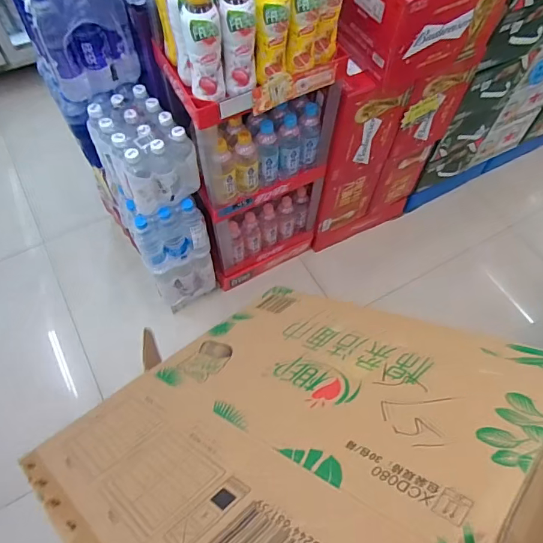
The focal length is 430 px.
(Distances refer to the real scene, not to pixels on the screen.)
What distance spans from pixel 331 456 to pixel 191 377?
27.9 centimetres

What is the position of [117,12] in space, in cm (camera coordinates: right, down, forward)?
(-32.0, -53.7, 88.7)

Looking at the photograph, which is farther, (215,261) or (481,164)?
(481,164)

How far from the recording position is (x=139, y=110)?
0.999m

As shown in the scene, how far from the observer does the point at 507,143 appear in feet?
5.388

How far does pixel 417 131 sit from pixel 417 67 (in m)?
0.292

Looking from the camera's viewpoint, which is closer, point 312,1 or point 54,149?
point 312,1

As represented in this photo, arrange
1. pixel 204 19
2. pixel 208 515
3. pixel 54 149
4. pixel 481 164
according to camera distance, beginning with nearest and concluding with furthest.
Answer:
pixel 208 515 → pixel 204 19 → pixel 481 164 → pixel 54 149

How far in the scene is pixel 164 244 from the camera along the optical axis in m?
1.134

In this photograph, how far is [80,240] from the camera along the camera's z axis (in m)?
1.464

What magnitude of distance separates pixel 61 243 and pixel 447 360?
4.220ft

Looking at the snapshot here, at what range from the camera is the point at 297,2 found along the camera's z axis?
2.424 ft

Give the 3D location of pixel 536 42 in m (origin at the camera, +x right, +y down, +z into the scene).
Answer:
(0.718, -0.619, 1.156)

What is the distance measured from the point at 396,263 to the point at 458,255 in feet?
0.866

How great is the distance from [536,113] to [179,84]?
136.5cm

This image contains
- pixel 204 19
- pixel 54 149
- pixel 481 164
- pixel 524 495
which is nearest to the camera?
pixel 524 495

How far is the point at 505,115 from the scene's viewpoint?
1426mm

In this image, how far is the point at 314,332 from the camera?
68.7 centimetres

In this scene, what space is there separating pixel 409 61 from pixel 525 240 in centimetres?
100.2

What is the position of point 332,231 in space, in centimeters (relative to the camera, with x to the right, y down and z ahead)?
(21.2, -14.1, 150.0)

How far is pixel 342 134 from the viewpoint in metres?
1.081

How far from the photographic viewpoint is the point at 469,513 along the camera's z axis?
37.5 cm

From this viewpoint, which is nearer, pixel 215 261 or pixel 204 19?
pixel 204 19
